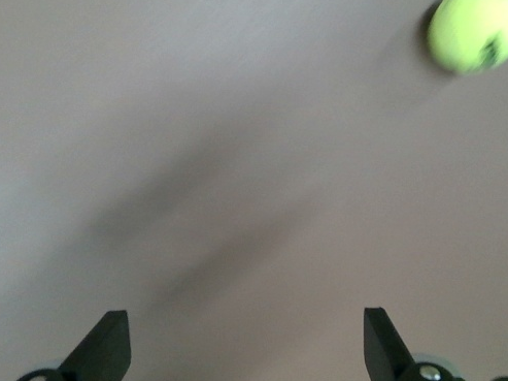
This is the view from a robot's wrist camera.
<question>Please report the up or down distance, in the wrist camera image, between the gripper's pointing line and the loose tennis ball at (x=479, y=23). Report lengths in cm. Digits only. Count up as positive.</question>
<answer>15.3</answer>
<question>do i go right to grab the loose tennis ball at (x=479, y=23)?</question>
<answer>yes</answer>
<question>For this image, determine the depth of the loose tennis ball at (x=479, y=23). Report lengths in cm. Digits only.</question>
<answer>29.2</answer>
